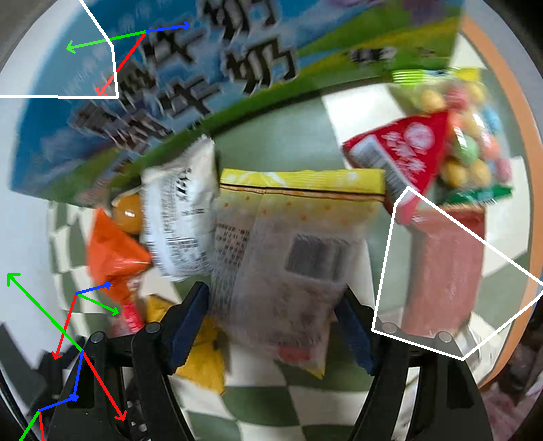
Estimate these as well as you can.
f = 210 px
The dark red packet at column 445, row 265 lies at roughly 82 mm from the camera.
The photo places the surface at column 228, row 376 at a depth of 135 mm.
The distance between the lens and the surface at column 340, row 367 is 108 mm.
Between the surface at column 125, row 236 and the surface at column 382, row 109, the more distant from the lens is the surface at column 125, row 236.
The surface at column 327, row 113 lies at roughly 108 mm from the camera.
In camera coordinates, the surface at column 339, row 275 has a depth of 94 mm.
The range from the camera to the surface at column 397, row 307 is 91 mm.
